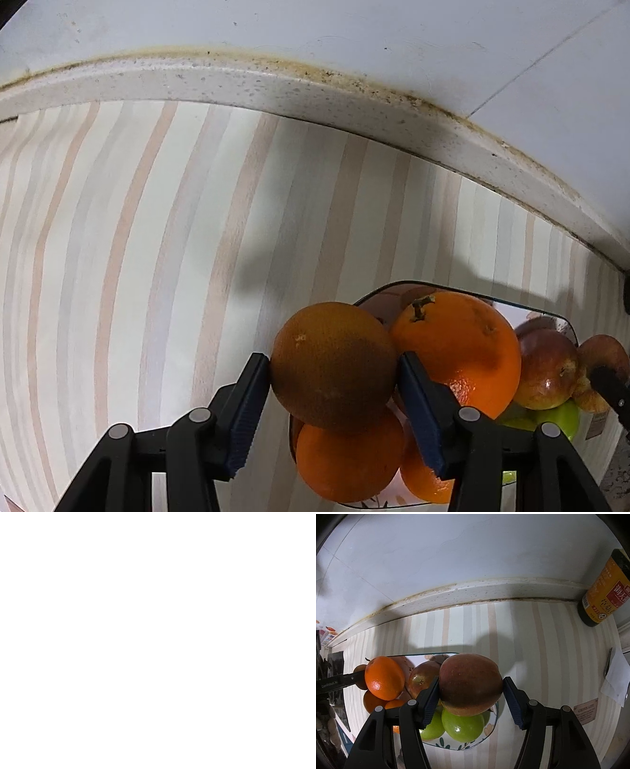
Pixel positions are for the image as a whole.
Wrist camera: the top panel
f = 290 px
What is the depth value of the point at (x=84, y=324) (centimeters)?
approximately 15.0 cm
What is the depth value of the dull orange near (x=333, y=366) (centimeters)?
approximately 9.1 cm
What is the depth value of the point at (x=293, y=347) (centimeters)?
approximately 9.8 cm
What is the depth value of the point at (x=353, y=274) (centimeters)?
approximately 18.2 cm
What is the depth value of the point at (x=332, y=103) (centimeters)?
approximately 16.7 cm
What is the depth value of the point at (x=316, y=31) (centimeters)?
approximately 12.2 cm
